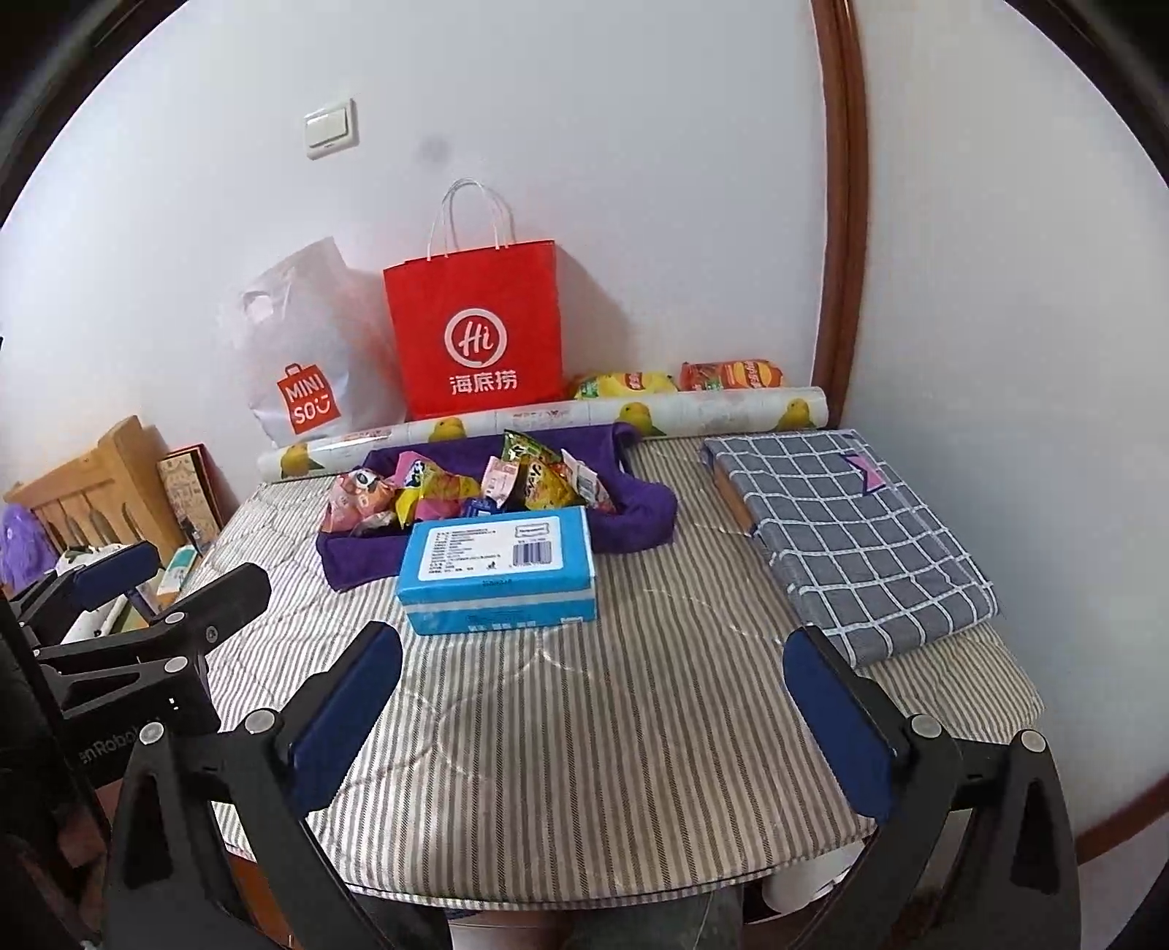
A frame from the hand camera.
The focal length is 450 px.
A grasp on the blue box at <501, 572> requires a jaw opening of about 9.6 cm.
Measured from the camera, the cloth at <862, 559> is 36.5 cm away.
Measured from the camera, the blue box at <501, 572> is 33.0 cm away.
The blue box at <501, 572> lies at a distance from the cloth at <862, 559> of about 32.2 cm.
